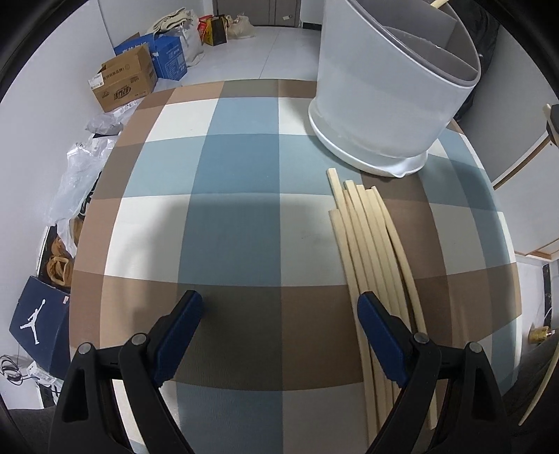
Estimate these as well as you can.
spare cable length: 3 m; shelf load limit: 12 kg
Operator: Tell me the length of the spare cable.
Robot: The spare cable is 3 m long.
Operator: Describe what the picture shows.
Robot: A black two-fingered gripper is over a round table with a blue, brown and white checked surface, where several thin wooden sticks lie beside a white container, with boxes and plastic bags on the floor behind.
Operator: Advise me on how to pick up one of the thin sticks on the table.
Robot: Grip it gently across its narrow width near the middle, taking care not to snap it or drag the sticks beside it.
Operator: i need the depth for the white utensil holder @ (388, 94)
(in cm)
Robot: 8.8cm
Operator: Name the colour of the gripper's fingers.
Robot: Black
